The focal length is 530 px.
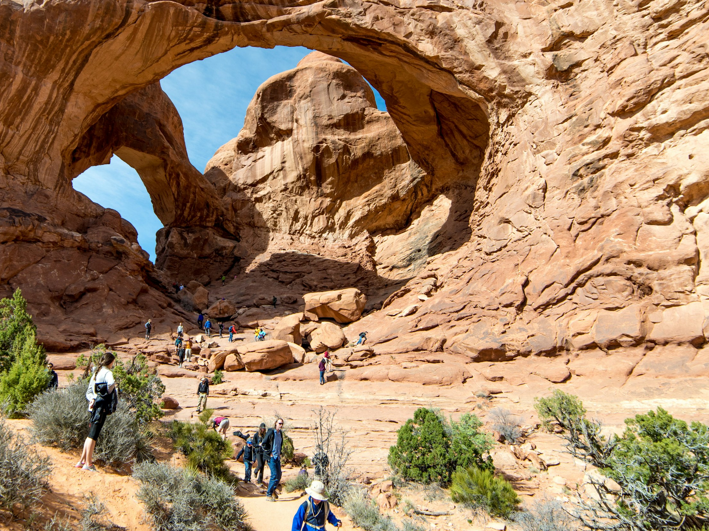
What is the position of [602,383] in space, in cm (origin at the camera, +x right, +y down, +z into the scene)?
(535, 256, 1334)

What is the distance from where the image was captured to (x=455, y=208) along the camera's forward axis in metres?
24.6

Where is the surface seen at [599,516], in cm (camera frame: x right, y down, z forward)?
(336, 353, 867)

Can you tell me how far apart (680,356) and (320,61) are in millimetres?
25630

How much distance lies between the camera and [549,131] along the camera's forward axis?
57.4 feet

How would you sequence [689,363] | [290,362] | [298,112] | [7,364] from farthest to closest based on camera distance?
[298,112] > [290,362] > [689,363] > [7,364]

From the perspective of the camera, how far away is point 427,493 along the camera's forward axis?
9695mm

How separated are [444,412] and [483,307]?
4727 mm

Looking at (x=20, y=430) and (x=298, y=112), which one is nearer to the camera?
(x=20, y=430)

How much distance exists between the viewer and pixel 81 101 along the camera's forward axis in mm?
19489

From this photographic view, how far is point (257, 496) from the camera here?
8597 mm

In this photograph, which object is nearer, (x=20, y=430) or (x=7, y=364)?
(x=20, y=430)

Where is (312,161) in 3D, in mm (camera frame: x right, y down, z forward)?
(-2549, -5998, 30202)

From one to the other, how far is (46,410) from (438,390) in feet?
33.7

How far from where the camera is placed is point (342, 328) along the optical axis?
20.2m

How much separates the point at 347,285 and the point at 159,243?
493 inches

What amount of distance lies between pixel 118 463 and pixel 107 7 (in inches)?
692

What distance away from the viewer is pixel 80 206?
2060 centimetres

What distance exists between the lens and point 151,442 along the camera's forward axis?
866cm

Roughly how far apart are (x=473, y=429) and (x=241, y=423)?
15.7 ft

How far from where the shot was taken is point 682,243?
13882 mm

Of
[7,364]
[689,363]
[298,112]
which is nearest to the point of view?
[7,364]

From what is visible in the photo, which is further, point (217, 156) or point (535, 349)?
point (217, 156)
